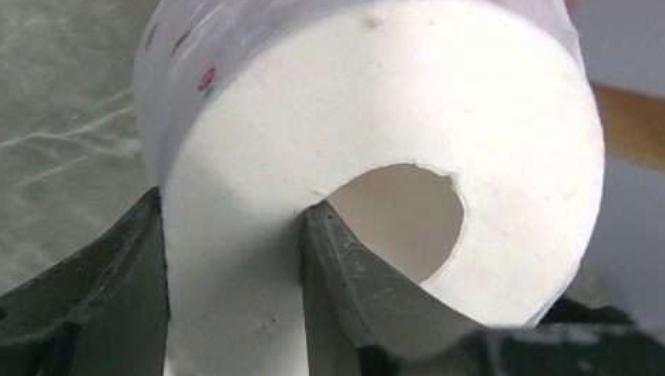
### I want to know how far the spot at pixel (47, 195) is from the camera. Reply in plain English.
Its depth is about 16.1 inches.

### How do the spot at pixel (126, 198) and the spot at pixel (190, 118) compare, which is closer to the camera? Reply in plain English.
That would be the spot at pixel (190, 118).

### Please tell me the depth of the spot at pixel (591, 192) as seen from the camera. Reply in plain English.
About 6.0 inches.

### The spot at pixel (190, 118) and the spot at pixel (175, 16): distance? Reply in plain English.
2.1 inches or so.

